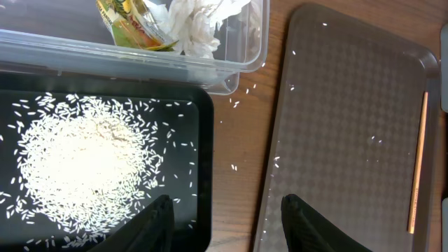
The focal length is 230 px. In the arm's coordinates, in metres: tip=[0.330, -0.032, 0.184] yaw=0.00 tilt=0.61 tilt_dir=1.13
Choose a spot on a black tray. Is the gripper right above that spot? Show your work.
Black tray: pixel (21, 87)
Spot straight below the gripper: (180, 166)
Gap right in the picture ≈ -0.166 m
Gap up in the picture ≈ 0.083 m
Picture right, in the arm's axes = (cos(yaw), sin(yaw)) = (cos(0.00), sin(0.00)) = (1.000, 0.000)
Picture up, in the arm's axes = (-sin(yaw), cos(yaw)) = (0.000, 1.000)
Move = gap right × picture right + gap up × picture up = -0.166 × (1.000, 0.000) + 0.083 × (0.000, 1.000) = (-0.166, 0.083) m
Goal = tip + move = (0.330, -0.032) + (-0.166, 0.083) = (0.164, 0.051) m
Length of the move = √((-0.166)² + 0.083²) = 0.186 m
Lined up (within 0.02 m)? 0.186 ≥ 0.02, so no
